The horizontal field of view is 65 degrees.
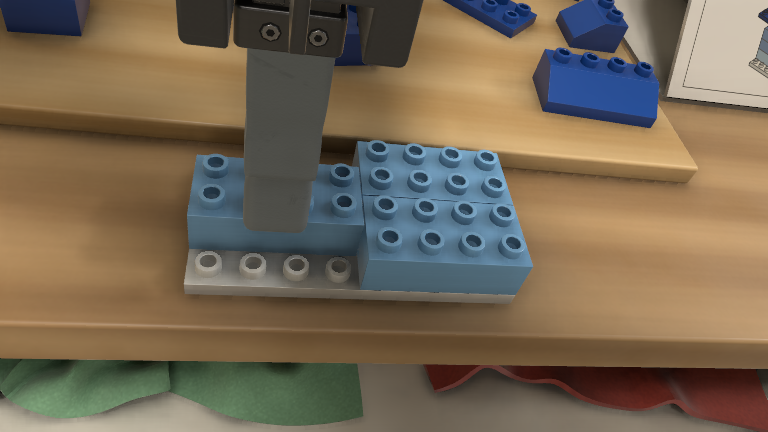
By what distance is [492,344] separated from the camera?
0.239 metres

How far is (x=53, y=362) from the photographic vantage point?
0.359 metres

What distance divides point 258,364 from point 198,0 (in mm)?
296

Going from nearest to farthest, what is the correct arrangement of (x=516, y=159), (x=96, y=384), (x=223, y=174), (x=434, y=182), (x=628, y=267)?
(x=223, y=174) → (x=434, y=182) → (x=628, y=267) → (x=516, y=159) → (x=96, y=384)

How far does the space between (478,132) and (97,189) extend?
175 mm

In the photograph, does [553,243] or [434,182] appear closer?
[434,182]

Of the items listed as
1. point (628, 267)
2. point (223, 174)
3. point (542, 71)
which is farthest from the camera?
point (542, 71)

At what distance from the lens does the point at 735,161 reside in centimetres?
34.9

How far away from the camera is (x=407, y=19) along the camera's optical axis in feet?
0.388

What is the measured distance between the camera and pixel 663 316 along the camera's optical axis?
25.8cm

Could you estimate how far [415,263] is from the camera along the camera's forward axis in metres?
0.219

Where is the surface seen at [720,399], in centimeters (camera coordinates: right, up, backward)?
(24.5, -13.3, -43.6)

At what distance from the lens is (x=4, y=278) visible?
20.9cm

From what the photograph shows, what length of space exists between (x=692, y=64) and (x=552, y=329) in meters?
0.224

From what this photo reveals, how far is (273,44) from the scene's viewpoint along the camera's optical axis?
0.461 feet

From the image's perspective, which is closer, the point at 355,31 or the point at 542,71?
the point at 355,31

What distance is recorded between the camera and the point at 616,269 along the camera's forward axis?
271 millimetres

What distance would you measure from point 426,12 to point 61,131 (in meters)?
0.218

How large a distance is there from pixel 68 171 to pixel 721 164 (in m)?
0.338

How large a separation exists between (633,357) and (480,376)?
170mm

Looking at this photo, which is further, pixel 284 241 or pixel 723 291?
pixel 723 291

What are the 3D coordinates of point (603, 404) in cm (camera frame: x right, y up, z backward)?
(15.2, -13.0, -41.5)

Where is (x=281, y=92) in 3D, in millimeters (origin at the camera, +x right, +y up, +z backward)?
(-26, 31, -152)
